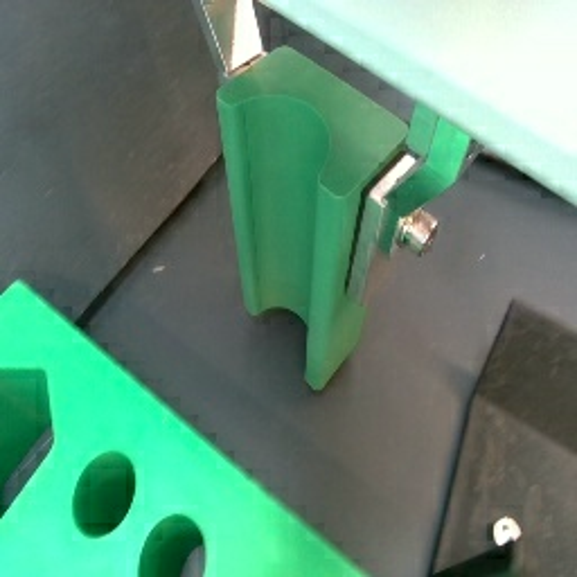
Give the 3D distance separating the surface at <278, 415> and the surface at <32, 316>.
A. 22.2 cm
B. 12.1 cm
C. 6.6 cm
B.
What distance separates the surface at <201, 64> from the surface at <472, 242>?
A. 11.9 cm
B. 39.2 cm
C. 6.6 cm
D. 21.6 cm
D.
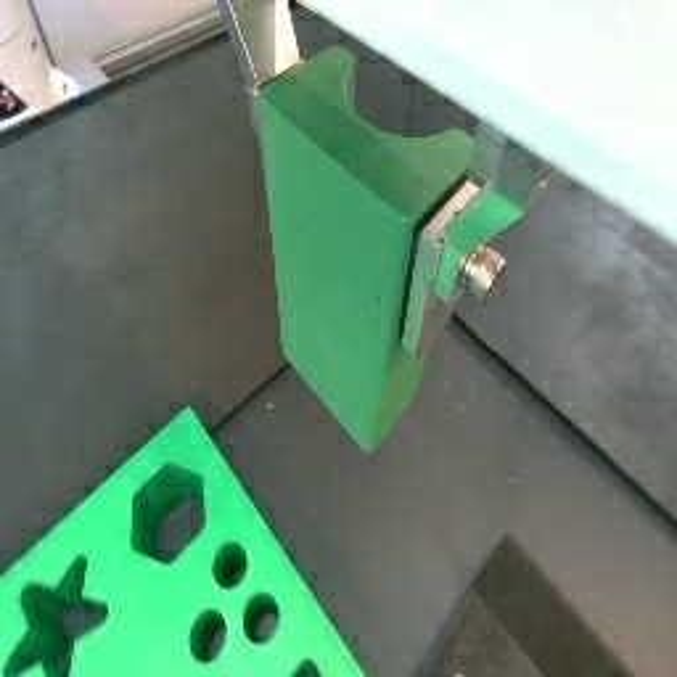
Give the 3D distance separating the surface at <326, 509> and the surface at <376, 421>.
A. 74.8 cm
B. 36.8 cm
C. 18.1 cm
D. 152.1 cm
C.
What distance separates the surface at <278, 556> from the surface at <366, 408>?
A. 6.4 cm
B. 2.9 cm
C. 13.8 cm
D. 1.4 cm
C.
